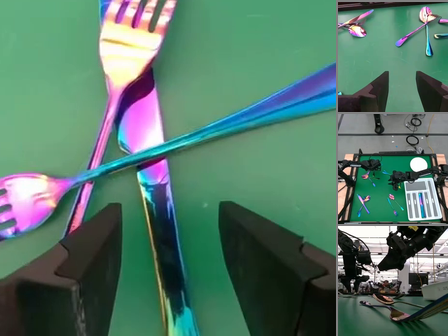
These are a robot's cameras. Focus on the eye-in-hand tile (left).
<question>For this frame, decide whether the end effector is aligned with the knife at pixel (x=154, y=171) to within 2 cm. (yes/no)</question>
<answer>Yes</answer>
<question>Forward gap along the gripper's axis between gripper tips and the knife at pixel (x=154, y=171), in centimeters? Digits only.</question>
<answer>2.6</answer>
